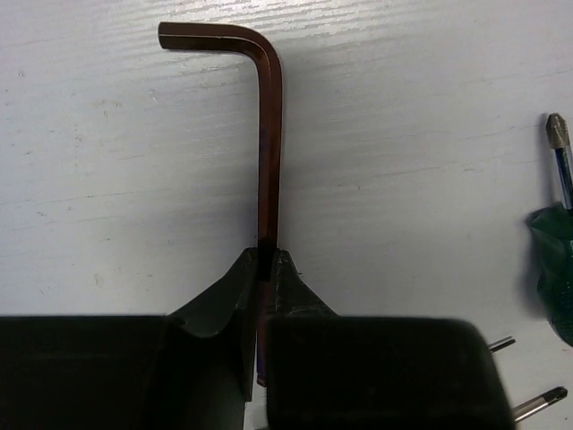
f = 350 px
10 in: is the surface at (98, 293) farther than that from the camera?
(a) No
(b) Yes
(a)
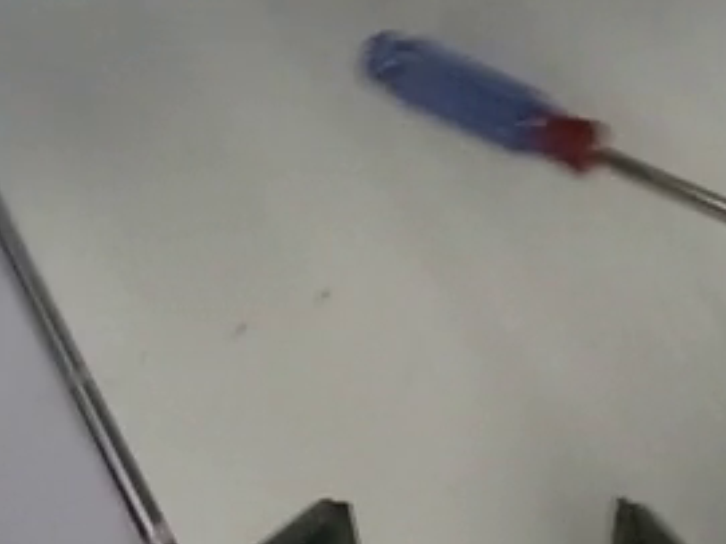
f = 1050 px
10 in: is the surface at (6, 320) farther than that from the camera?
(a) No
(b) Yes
(b)
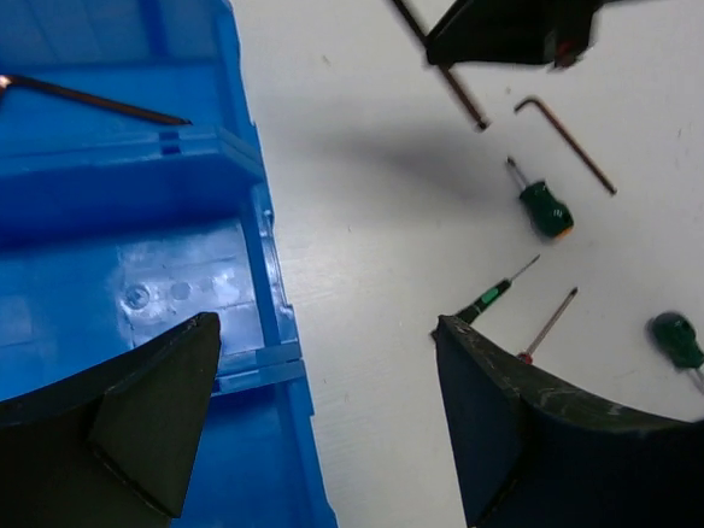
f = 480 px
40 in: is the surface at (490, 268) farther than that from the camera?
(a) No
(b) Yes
(a)
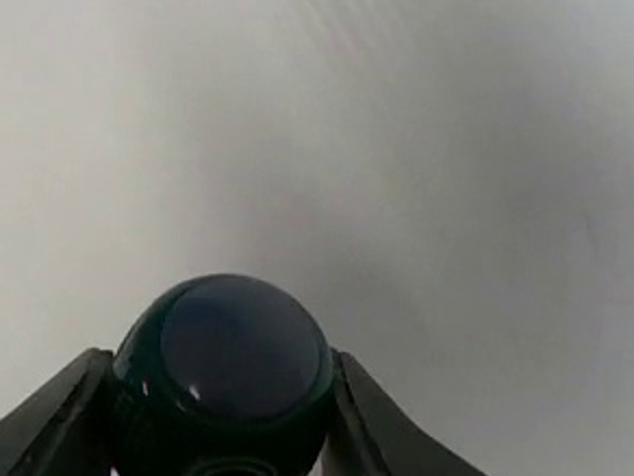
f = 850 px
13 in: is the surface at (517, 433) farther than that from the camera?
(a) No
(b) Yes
(a)
